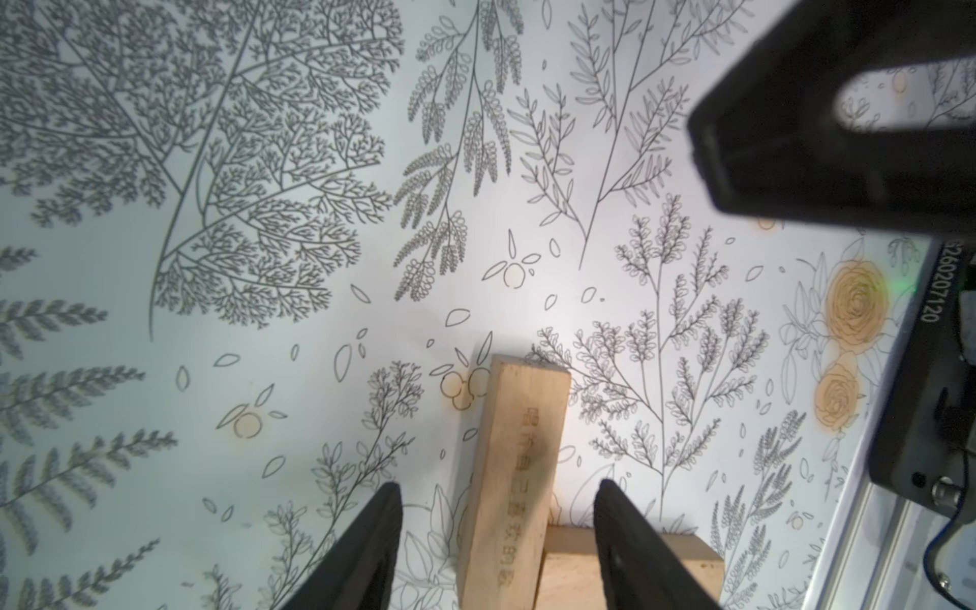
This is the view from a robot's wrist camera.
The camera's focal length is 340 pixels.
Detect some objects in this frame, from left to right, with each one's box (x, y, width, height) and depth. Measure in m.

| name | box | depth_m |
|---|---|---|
| wooden block | [457, 356, 114, 254] | 0.109 |
| wooden block | [535, 526, 189, 84] | 0.116 |

